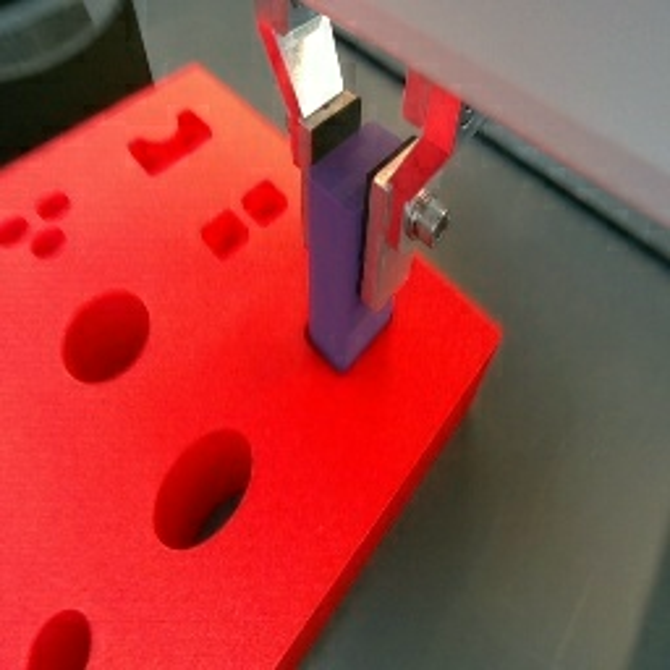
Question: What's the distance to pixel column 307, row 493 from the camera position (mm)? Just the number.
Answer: 142

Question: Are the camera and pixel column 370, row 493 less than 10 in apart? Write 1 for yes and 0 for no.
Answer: 1

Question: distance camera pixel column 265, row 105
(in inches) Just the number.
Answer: 12.9

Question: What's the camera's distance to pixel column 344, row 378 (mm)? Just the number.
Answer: 163

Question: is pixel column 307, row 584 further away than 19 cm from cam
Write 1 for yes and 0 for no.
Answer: 0

